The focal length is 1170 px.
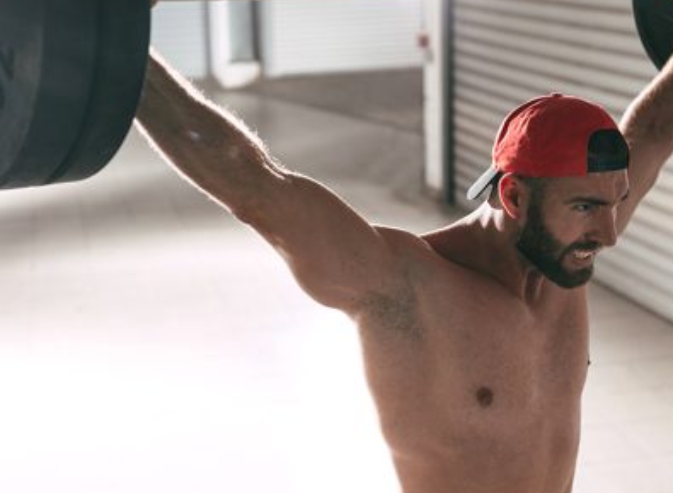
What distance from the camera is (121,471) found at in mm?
4377

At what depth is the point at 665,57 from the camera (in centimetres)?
265

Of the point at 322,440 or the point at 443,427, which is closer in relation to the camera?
the point at 443,427

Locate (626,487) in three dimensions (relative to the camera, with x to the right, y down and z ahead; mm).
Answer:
(1030, 854, 4142)

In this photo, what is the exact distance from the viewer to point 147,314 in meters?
6.19

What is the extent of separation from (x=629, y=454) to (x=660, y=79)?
88.6 inches

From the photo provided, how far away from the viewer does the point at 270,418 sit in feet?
15.8

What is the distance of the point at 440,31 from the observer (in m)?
8.37

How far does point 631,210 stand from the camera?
7.93 feet

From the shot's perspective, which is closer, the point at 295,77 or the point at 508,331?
the point at 508,331

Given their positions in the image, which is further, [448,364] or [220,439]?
[220,439]

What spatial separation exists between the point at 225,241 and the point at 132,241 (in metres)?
0.61

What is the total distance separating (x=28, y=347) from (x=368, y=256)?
161 inches

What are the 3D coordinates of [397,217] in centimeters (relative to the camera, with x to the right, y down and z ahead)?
(43, -20, 818)

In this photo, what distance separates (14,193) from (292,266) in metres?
7.55

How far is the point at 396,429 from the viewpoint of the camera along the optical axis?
2.08 meters

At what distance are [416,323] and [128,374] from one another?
3539 mm

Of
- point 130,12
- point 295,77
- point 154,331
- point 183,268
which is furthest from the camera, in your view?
point 295,77

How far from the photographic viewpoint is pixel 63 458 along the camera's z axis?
4491mm

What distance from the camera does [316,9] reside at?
1624 centimetres

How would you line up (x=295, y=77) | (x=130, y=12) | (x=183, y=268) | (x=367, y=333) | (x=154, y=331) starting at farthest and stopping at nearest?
1. (x=295, y=77)
2. (x=183, y=268)
3. (x=154, y=331)
4. (x=367, y=333)
5. (x=130, y=12)

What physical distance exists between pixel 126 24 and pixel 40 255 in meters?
6.09

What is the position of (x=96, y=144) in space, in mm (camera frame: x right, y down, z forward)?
(-319, -136, 1568)
